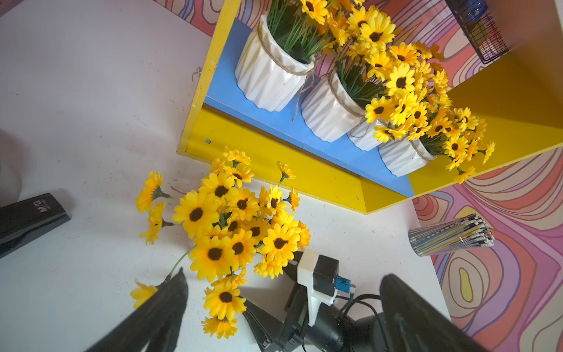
Question: Seen in this image, does the blue board at (225, 97) lie left or right of the gripper?
Answer: left

Question: Which sideways direction is away from the sunflower pot at (270, 75) for the gripper, left or right?
Answer: right

